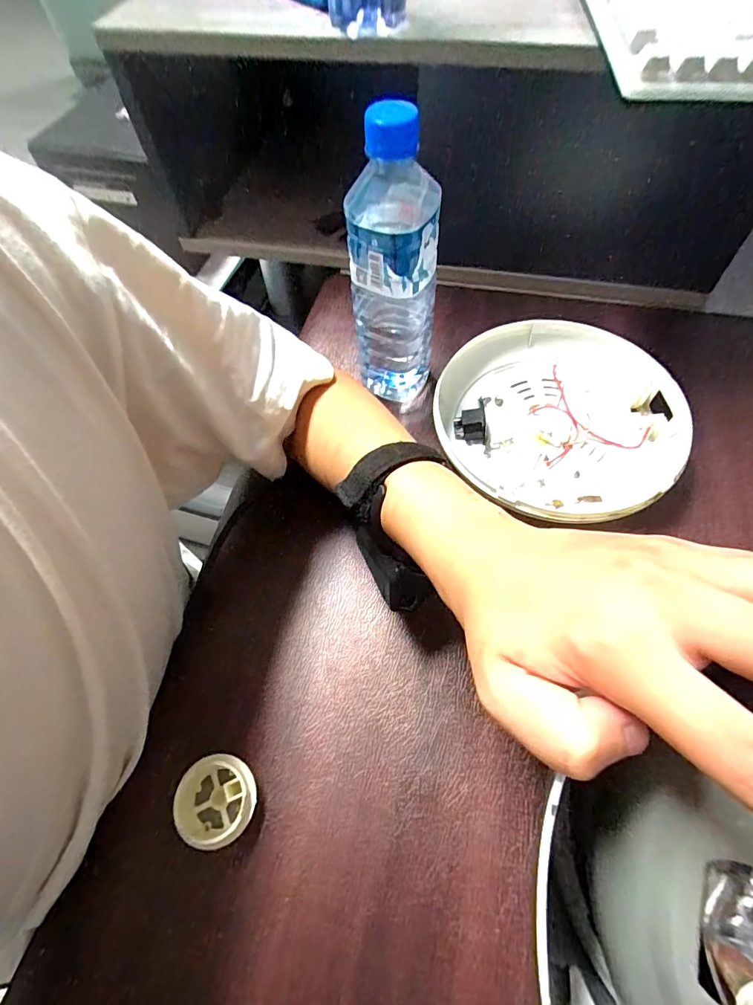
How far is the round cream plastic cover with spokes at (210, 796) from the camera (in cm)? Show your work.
Endpoints: (215, 753), (214, 851)
True size ~ 6.0 cm
Size in the image = sqrt((215 - 214)**2 + (851 - 753)**2) = 98 px
Focal length ~ 460 px
Distance from the camera = focal length * true size / size in the image = 460 * 6.0 / 98 = 28.2 cm
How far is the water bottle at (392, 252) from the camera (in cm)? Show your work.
Endpoints: (403, 99), (382, 400)
True size ~ 23.5 cm
Size in the image = sqrt((403 - 382)**2 + (400 - 99)**2) = 302 px
Distance from the camera = focal length * true size / size in the image = 460 * 23.5 / 302 = 35.8 cm
